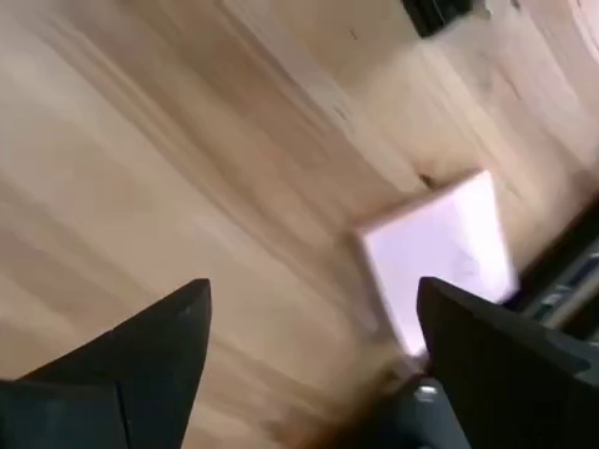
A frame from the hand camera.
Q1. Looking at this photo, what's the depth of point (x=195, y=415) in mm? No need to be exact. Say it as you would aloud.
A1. two hundred fifteen millimetres

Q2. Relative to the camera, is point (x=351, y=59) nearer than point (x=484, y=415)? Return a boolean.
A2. false

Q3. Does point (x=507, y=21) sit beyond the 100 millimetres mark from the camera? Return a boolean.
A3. true

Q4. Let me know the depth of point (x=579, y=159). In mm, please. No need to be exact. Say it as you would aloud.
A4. two hundred thirty-one millimetres

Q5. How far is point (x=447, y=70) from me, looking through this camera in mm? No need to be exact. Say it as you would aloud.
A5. one hundred ninety-six millimetres

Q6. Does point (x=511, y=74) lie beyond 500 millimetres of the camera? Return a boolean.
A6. false

